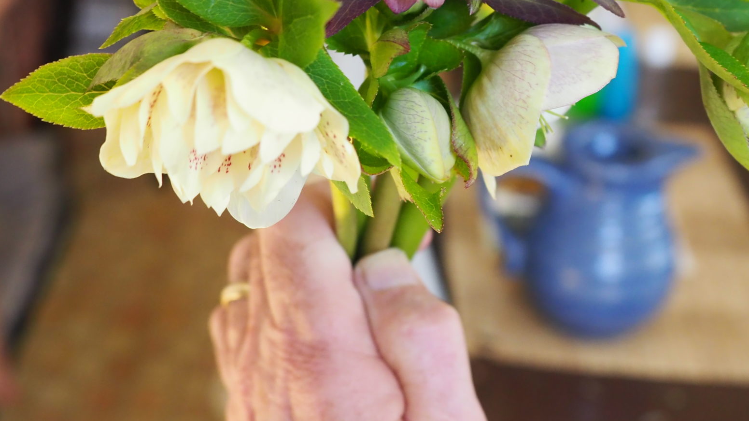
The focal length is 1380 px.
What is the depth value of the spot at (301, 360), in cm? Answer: roughly 46.5 cm
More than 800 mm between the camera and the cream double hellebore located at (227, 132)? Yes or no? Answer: no
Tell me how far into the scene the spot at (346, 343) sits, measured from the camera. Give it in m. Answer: roughly 0.463 m
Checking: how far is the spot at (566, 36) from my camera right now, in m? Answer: roughly 0.369 m
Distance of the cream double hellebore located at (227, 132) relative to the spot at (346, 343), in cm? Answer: roughly 15.0 cm
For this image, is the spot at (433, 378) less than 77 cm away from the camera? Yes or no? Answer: yes
